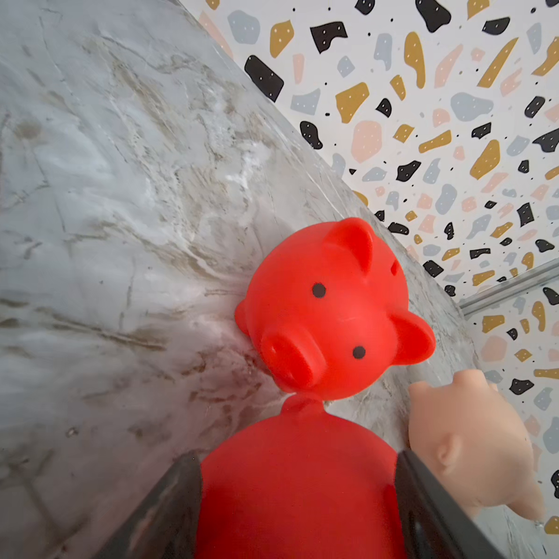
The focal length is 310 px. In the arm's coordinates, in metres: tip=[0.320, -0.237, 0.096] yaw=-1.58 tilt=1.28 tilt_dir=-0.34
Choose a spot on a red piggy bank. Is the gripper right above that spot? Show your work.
Red piggy bank: at (323, 315)
Spot straight below the gripper: (301, 468)
Offset right in the picture ≈ 0.027 m
Offset up in the picture ≈ 0.070 m
Picture right, in the arm's axes = (cos(yaw), sin(yaw)) = (cos(-1.58), sin(-1.58)) = (-0.009, -1.000)
Picture up, in the arm's axes = (-sin(yaw), cos(yaw)) = (1.000, -0.009)
Move = offset right × picture right + offset up × picture up = 0.027 × (-0.009, -1.000) + 0.070 × (1.000, -0.009) = (0.070, -0.028) m
New position = tip + move = (0.320, -0.237) + (0.070, -0.028) = (0.390, -0.265) m
Length of the move = √(0.070² + (-0.028)²) = 0.075 m
Lined up (within 0.02 m)? 0.075 ≥ 0.02, so no
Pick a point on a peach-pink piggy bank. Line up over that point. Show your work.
Peach-pink piggy bank: at (469, 439)
Spot straight below the gripper: (301, 468)
Offset right in the picture ≈ 0.221 m
Offset up in the picture ≈ 0.052 m
Picture right, in the arm's axes = (cos(yaw), sin(yaw)) = (cos(-1.58), sin(-1.58)) = (-0.009, -1.000)
Picture up, in the arm's axes = (-sin(yaw), cos(yaw)) = (1.000, -0.009)
Move = offset right × picture right + offset up × picture up = 0.221 × (-0.009, -1.000) + 0.052 × (1.000, -0.009) = (0.050, -0.221) m
New position = tip + move = (0.320, -0.237) + (0.050, -0.221) = (0.370, -0.458) m
Length of the move = √(0.050² + (-0.221)²) = 0.227 m
Lined up before moving (within 0.02 m)? 0.227 ≥ 0.02, so no
